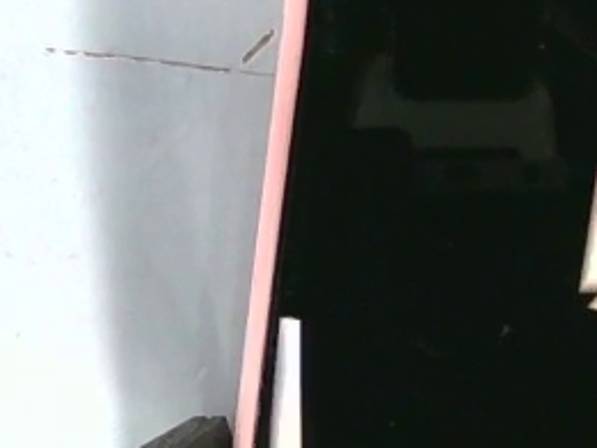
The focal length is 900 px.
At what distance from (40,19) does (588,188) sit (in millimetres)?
84

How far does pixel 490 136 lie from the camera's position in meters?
0.125

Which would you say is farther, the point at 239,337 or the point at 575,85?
the point at 239,337

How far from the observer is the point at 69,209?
15.0 cm

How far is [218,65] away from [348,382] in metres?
0.052

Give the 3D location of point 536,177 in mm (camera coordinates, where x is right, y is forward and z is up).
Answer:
(34, 126, 7)

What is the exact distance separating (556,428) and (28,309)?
8.7 cm

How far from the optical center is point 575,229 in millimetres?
126

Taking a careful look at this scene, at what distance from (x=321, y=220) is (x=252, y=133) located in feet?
0.067

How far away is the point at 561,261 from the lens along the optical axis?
0.127 metres

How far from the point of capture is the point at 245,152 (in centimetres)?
14.5

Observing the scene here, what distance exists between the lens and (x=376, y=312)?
0.438ft

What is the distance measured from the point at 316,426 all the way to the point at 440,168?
0.045 metres

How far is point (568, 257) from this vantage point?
127mm

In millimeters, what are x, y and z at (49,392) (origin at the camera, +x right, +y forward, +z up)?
(-41, 157, -28)

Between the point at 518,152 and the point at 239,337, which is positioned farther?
the point at 239,337

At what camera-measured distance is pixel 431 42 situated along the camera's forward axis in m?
0.124

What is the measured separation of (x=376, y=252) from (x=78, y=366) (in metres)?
0.057

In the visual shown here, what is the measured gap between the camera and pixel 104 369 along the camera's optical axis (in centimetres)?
15.5

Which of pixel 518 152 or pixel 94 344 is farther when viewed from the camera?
pixel 94 344

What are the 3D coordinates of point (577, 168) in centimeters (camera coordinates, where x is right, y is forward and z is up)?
(4.0, 12.4, 0.8)
